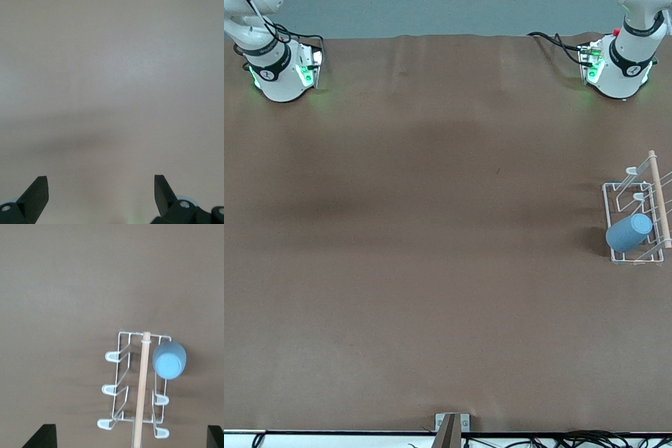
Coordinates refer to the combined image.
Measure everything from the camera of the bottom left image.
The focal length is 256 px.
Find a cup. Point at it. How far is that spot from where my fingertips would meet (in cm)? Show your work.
Where the fingertips would meet: at (131, 440), depth: about 16.4 cm
Cup: at (169, 360), depth: about 49.9 cm
Ahead = object depth - fingertip depth = 49.9 - 16.4 = 33.5 cm
Right of the fingertips: about 5.3 cm
Down from the fingertips: about -3.1 cm
Distance = sqrt(ahead^2 + right^2 + down^2) = sqrt(33.5^2 + 5.3^2 + (-3.1)^2) = 34.1 cm
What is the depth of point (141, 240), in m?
0.635
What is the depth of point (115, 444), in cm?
68.1
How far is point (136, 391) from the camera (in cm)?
66.9
